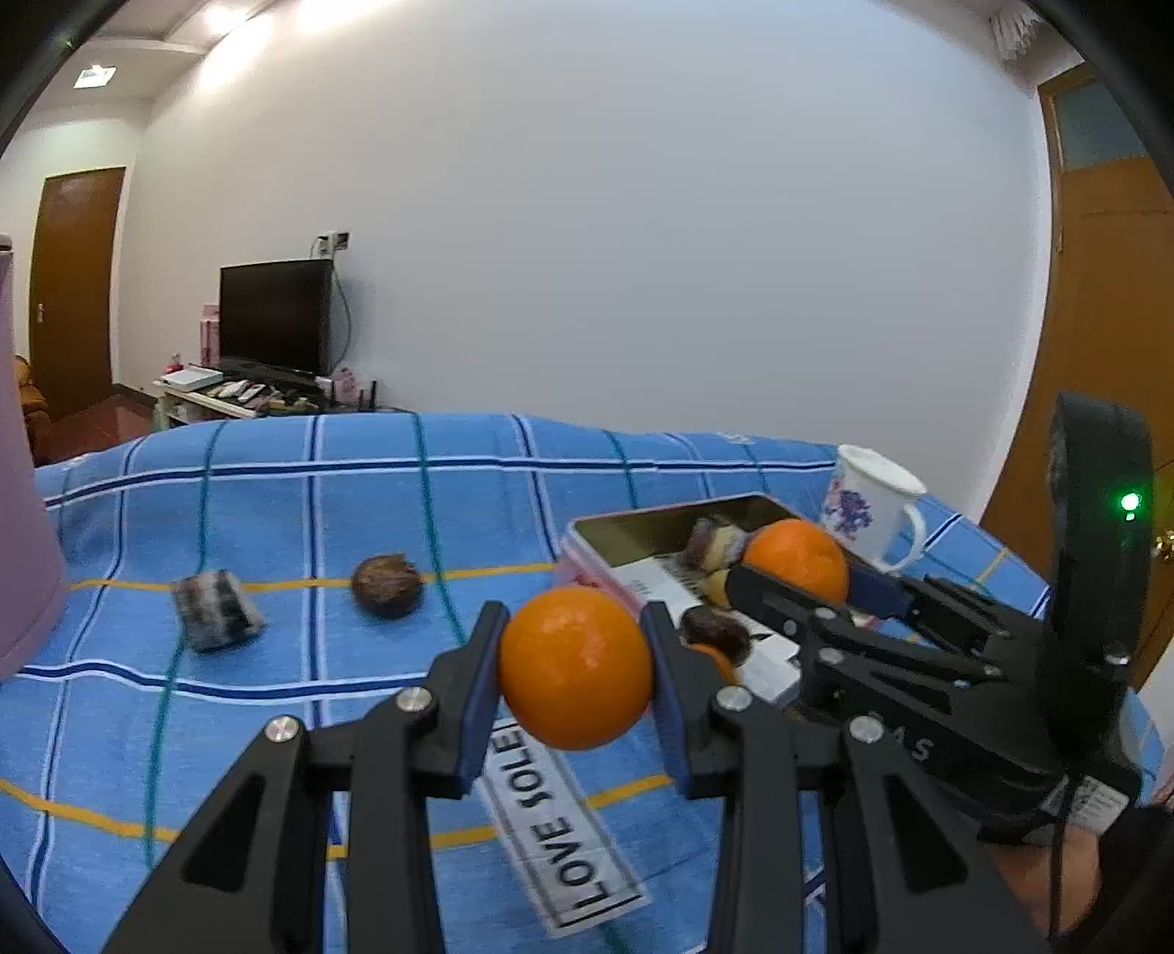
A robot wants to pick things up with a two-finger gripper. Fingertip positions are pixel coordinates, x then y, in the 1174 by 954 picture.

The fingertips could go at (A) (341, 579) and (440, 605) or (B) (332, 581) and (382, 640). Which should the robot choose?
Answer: A

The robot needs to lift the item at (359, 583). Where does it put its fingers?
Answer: [[335, 596], [440, 590]]

